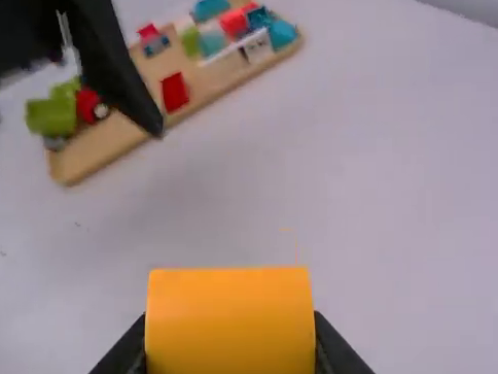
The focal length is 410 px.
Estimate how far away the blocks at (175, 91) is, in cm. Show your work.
True size ≈ 3.4 cm
Endpoints: (163, 98), (186, 86)
Size in the image = √((186 − 163)² + (98 − 86)²) = 26 px
Depth = focal length × true size / size in the image = 410 × 3.4 / 26 = 53.6 cm
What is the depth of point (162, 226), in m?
0.404
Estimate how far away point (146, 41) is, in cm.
65.1
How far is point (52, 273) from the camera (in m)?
0.420
